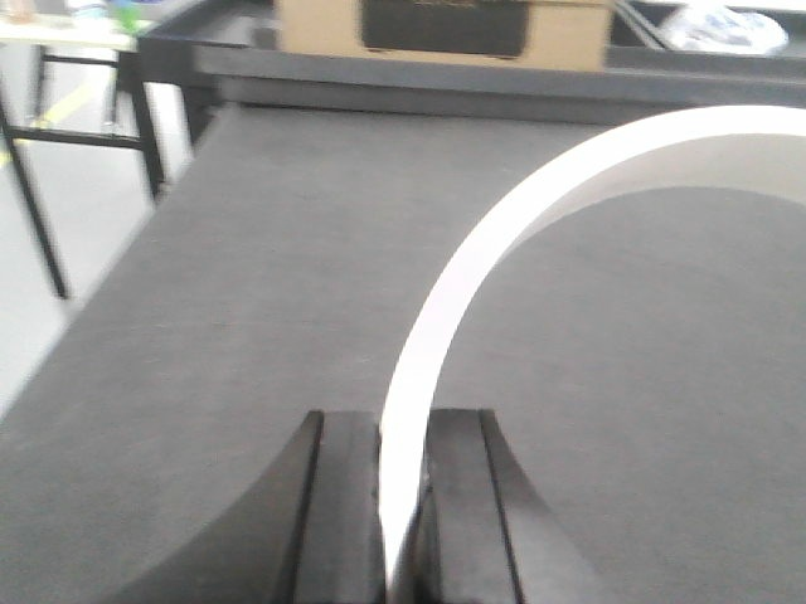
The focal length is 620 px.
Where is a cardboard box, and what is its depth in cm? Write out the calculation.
Location: (538, 34)
Edges: (278, 35), (608, 35)
Size in pixels = 608 − 278 = 330 px
Real size ≈ 46.9 cm
Depth = focal length × real size ÷ size in pixels = 620 × 46.9 ÷ 330 = 88.1 cm
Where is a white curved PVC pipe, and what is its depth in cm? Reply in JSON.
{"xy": [726, 147], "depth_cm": 14.2}
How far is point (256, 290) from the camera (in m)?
0.582
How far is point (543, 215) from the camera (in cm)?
13.5
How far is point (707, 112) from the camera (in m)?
0.141
